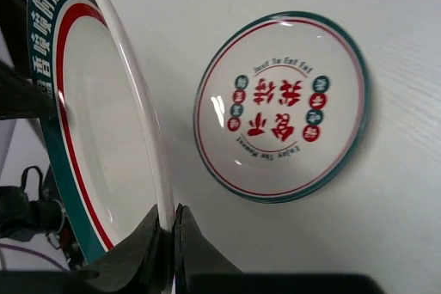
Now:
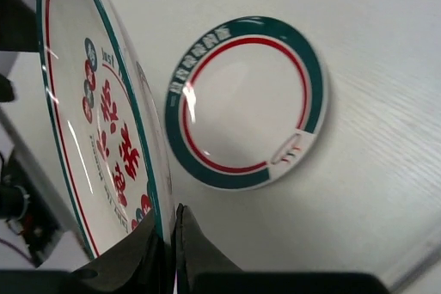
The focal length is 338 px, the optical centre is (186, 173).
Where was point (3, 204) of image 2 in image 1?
[41, 218]
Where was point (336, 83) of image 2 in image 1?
[387, 83]
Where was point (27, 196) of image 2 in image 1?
[63, 210]
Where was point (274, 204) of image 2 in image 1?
[318, 222]
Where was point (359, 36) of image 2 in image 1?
[415, 26]
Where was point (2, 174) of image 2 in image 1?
[40, 188]
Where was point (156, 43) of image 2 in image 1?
[183, 49]
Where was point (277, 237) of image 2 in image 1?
[322, 260]
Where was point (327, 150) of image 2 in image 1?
[378, 161]
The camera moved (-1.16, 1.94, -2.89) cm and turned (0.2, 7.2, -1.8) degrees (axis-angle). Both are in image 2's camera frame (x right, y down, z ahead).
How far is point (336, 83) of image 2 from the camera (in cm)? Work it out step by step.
Same point in image 1: (387, 83)
Lens distortion: small
With the camera's turn undone = (387, 83) rotated by (-0.2, -7.2, 1.8) degrees = (336, 95)
Disparity in y = 95 - 83 = 12 px
Pixels from centre = 95 - 173 = -78 px
Depth = (focal length * move down - pixels from centre * move ahead) / disparity = (338 * 1.94 - (-78) * (-2.89)) / 12 = (655.72 - 225.42) / 12 = 430.3 / 12 = 35.9 cm
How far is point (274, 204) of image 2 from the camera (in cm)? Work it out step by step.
Same point in image 1: (318, 222)
Lens distortion: small
With the camera's turn undone = (318, 222) rotated by (-0.2, -7.2, 1.8) degrees = (270, 225)
Disparity in y = 225 - 204 = 21 px
Pixels from centre = 225 - 173 = 52 px
Depth = (focal length * move down - pixels from centre * move ahead) / disparity = (338 * 1.94 - 52 * (-2.89)) / 21 = (655.72 - (-150.28)) / 21 = 806 / 21 = 38.4 cm
